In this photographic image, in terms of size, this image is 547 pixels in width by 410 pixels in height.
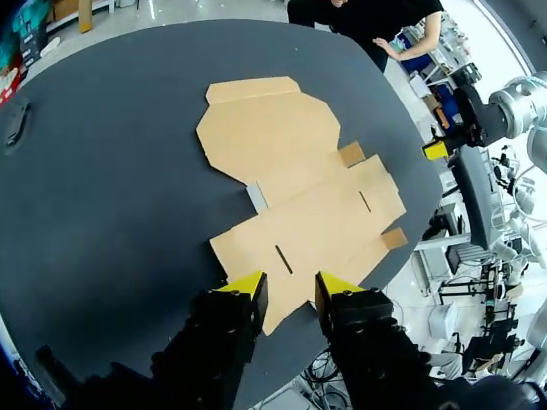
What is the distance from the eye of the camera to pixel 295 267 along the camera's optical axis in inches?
10.90

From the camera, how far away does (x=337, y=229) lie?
32.0cm

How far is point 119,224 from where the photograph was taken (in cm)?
20.1

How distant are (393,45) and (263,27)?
3.532m

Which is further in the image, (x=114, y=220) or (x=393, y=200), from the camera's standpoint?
(x=393, y=200)

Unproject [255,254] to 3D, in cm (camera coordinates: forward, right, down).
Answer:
(26.0, -2.3, 6.2)

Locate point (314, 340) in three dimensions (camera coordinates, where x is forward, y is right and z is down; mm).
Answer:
(261, 55, 203)

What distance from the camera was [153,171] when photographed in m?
0.233

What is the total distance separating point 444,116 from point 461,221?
8.668 ft

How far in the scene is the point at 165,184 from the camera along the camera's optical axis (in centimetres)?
23.6

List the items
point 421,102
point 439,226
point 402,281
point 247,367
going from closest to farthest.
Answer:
point 247,367, point 402,281, point 439,226, point 421,102

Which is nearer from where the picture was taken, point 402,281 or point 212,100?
point 212,100

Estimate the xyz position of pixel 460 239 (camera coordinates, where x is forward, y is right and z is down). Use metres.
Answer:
(1.033, 1.307, 0.266)

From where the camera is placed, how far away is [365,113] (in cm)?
43.7

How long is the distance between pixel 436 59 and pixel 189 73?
4.380 metres

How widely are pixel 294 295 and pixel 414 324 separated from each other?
6.536 ft

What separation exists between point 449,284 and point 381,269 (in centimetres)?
203.2

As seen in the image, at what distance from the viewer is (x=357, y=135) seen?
40.0 cm

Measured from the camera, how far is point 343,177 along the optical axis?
1.153 feet

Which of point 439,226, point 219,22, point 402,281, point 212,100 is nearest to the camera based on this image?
point 212,100

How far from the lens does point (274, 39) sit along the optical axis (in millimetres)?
386

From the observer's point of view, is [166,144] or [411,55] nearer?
[166,144]

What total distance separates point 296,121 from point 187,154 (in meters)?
0.189
